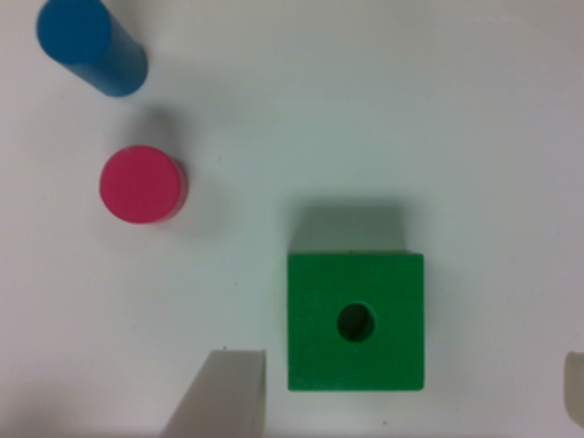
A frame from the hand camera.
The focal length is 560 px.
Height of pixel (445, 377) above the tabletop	0.0 in
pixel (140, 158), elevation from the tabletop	1.0 in
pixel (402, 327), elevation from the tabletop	1.2 in
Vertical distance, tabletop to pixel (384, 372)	1.2 in
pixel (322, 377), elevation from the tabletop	1.2 in
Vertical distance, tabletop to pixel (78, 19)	2.3 in
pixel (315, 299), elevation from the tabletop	1.2 in
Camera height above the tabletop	10.7 in
